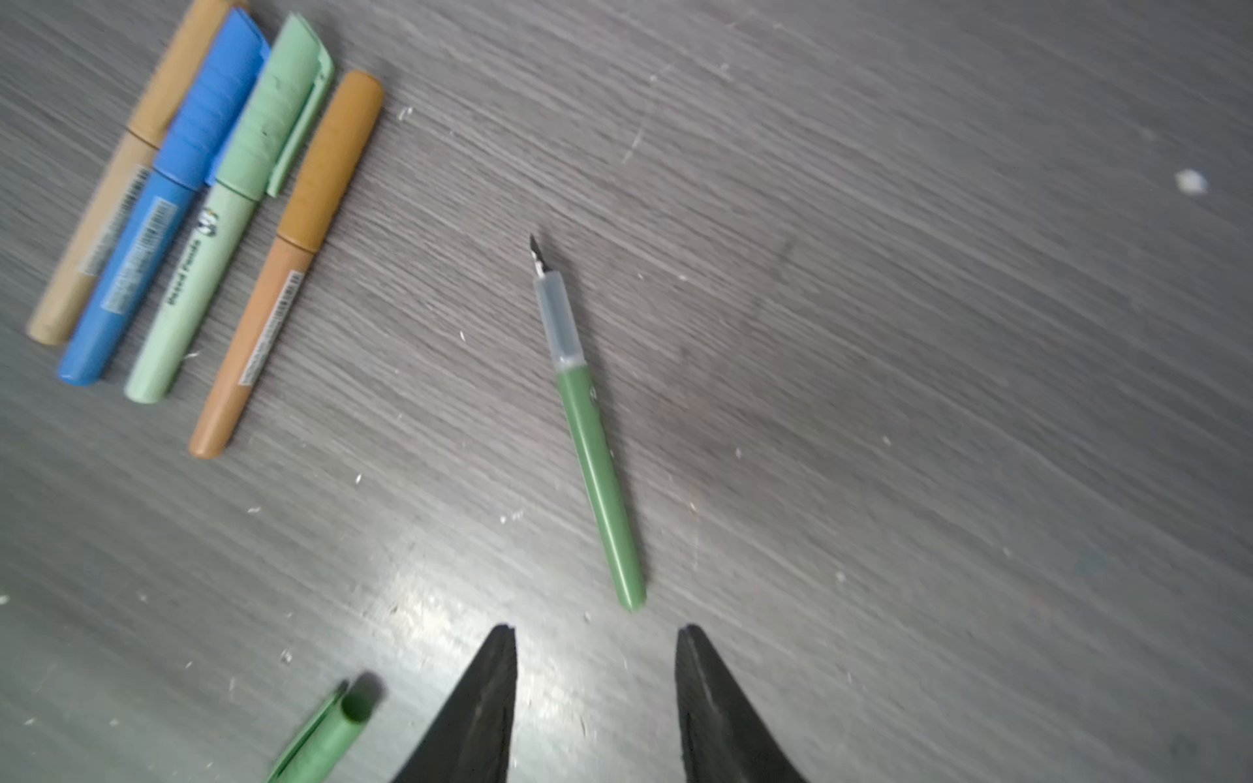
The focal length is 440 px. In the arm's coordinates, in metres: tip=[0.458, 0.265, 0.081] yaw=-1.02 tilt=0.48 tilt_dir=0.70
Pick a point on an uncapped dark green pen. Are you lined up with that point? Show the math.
Uncapped dark green pen: pixel (596, 467)
Going straight down, the gripper lands at: (606, 555)
Offset right in the image ≈ -0.003 m
Offset up in the image ≈ 0.028 m
Image right, in the arm's axes = (cos(yaw), sin(yaw)) = (cos(-1.02), sin(-1.02)) = (0.523, -0.852)
Image up, in the arm's axes = (-sin(yaw), cos(yaw)) = (0.852, 0.523)
Move = offset right × image right + offset up × image up = -0.003 × (0.523, -0.852) + 0.028 × (0.852, 0.523) = (0.022, 0.017) m
Goal = tip + move = (0.458, 0.265) + (0.022, 0.017) = (0.480, 0.282) m
Distance to move = √(0.022² + 0.017²) = 0.028 m
Lined up (within 0.02 m)? 0.028 ≥ 0.02, so no
